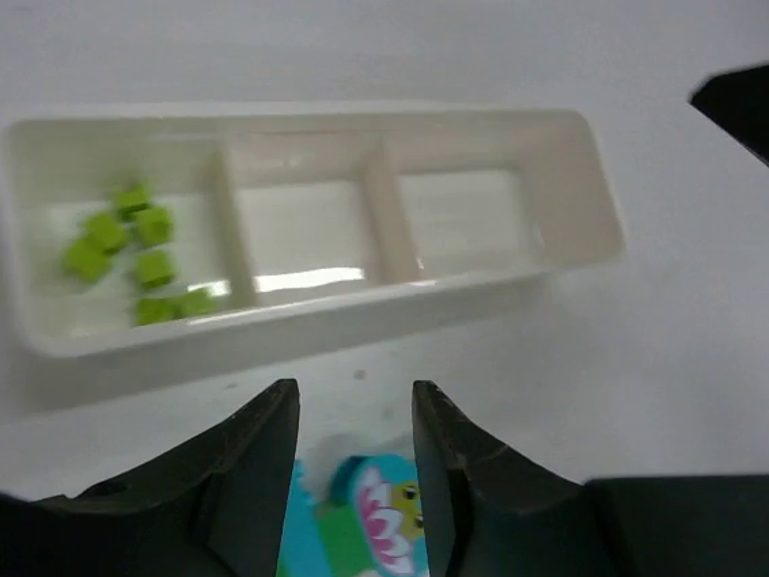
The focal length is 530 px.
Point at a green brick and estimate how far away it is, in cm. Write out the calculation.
Location: (348, 555)
Endpoints: (331, 503), (355, 575)
Span in pixels = √((355 - 331)² + (575 - 503)²) = 76 px
True span ≈ 3.4 cm
Distance from the camera = focal length × true span / span in pixels = 530 × 3.4 / 76 = 23.7 cm
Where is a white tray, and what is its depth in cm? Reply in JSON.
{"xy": [309, 209], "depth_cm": 29.9}
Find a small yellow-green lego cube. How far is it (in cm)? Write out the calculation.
Location: (155, 270)
Endpoints: (134, 275), (172, 263)
Span in pixels = √((172 - 134)² + (275 - 263)²) = 40 px
True span ≈ 1.7 cm
Distance from the camera = focal length × true span / span in pixels = 530 × 1.7 / 40 = 22.5 cm
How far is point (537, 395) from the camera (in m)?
0.341
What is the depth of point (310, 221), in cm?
29.8
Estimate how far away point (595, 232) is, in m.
0.328
